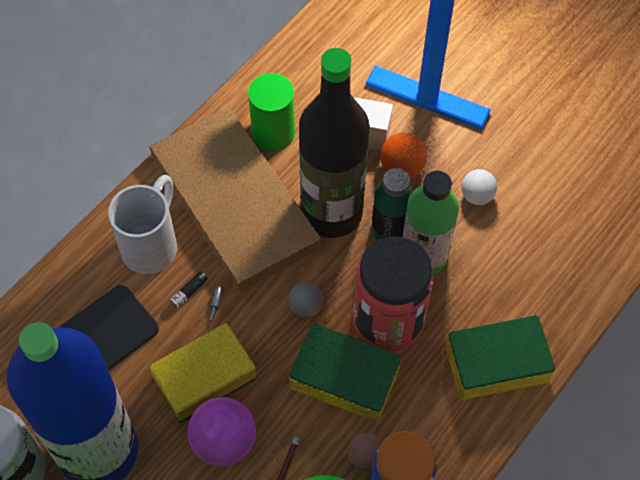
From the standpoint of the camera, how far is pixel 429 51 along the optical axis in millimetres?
1352

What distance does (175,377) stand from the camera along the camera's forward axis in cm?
124.4

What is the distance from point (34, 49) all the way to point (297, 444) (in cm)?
136.8

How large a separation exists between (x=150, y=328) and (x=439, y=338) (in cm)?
33.1

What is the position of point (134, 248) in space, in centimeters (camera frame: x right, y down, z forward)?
(-20.9, 1.0, 128.6)

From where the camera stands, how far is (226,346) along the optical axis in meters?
1.26

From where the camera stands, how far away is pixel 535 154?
1.42 meters

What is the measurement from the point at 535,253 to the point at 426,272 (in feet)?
0.73

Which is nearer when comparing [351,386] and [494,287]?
[351,386]

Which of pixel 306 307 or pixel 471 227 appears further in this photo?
pixel 471 227

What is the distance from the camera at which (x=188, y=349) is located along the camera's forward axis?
4.132ft

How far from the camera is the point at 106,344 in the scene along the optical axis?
1292 mm

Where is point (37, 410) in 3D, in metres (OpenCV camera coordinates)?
(-0.251, 0.151, 1.013)

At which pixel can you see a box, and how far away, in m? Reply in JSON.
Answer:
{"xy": [235, 198], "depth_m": 1.362}

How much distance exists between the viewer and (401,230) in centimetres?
133.5

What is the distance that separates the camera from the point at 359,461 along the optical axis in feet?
3.96

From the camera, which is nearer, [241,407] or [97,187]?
[241,407]

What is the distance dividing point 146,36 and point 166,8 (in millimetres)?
82

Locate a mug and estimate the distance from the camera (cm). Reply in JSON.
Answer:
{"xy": [142, 218], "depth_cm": 135.3}
